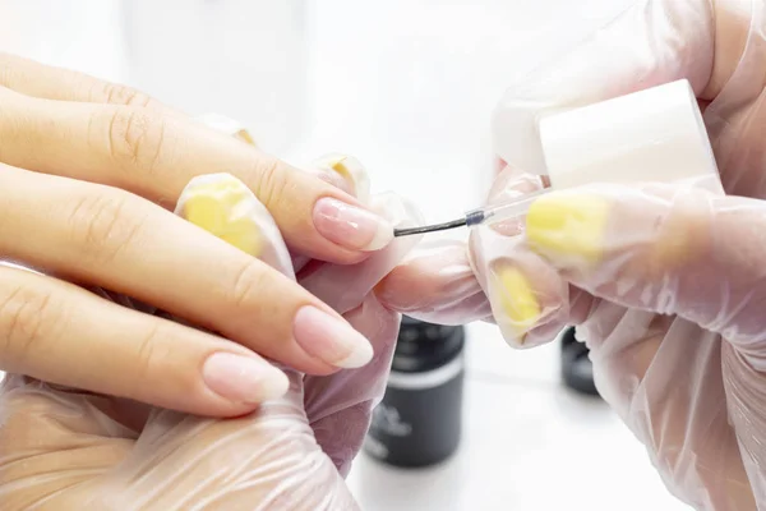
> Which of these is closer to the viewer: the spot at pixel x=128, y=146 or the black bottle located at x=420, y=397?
the spot at pixel x=128, y=146
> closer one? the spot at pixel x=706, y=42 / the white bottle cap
the white bottle cap
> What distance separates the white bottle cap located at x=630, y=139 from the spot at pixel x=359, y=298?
0.066 m
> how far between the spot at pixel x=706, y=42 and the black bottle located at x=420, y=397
0.128 m
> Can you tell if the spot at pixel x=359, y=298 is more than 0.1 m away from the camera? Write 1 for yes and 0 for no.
1
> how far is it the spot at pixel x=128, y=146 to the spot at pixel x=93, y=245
0.027 m
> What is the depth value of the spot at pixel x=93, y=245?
0.204 m
